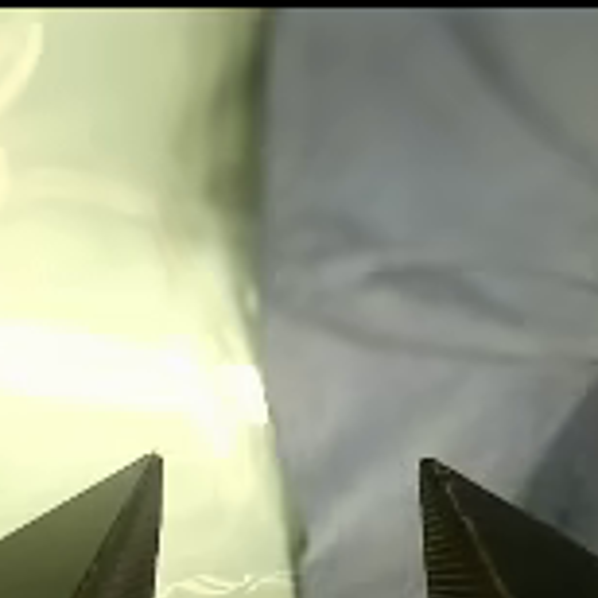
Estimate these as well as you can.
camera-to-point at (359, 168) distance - 219 mm
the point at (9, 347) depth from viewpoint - 191 mm
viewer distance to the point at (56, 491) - 222 mm
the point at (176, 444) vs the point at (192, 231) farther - the point at (176, 444)
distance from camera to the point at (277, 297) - 226 mm
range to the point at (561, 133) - 252 mm
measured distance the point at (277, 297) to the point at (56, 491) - 71 mm
